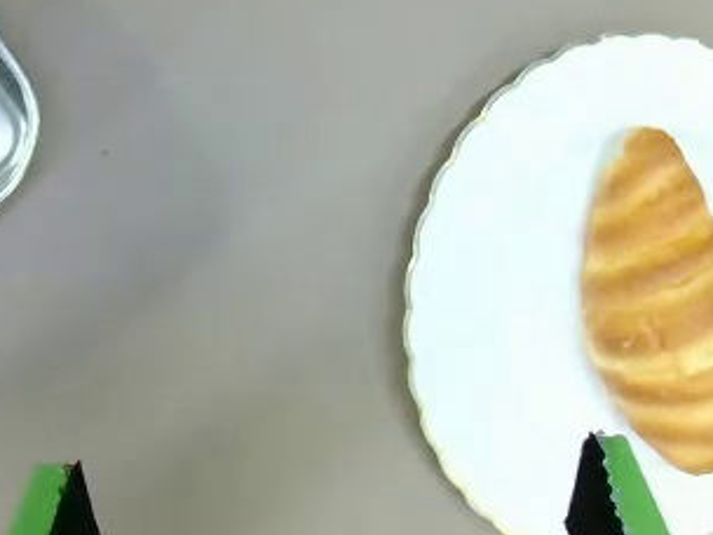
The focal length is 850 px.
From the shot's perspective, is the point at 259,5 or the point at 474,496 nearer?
the point at 259,5

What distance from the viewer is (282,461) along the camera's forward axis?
0.323 m

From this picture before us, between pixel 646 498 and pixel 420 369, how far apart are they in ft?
0.653

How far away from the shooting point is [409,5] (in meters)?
0.321

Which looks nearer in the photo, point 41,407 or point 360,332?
point 41,407

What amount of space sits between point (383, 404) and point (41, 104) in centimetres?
17.3

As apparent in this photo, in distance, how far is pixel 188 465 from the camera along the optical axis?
315mm

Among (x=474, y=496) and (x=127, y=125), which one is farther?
(x=474, y=496)

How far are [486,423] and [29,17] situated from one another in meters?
0.233

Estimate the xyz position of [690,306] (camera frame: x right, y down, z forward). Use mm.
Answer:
(130, 15, 314)

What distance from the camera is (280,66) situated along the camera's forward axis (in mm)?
311

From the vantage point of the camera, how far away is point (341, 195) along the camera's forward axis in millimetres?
320

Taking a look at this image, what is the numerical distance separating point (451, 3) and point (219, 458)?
0.653 feet

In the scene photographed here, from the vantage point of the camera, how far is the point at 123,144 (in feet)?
0.984

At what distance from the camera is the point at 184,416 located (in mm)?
313

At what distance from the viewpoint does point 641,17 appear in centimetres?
34.5

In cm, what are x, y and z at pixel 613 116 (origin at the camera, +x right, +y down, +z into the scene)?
(10.5, -6.1, 33.3)

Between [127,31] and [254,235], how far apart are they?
9.0 centimetres

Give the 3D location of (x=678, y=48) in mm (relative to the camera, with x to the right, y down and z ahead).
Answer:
(137, -91, 334)

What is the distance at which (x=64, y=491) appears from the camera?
12.4cm

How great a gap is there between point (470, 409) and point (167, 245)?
0.131 meters
